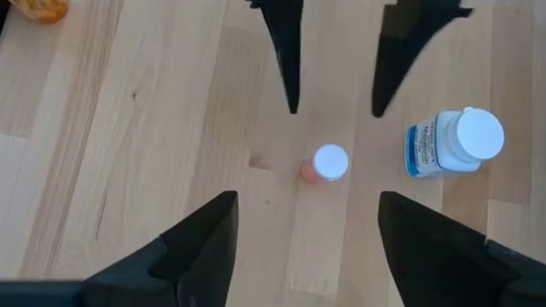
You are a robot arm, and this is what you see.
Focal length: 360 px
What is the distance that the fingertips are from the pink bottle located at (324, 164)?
6.5 inches
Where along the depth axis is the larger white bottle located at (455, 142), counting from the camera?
10.6 inches
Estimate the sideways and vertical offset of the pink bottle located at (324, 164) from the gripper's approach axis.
Right: 1.2 inches and down: 2.0 inches
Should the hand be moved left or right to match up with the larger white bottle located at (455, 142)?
Right
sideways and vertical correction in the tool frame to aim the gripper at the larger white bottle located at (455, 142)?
Right: 5.1 inches and down: 1.4 inches
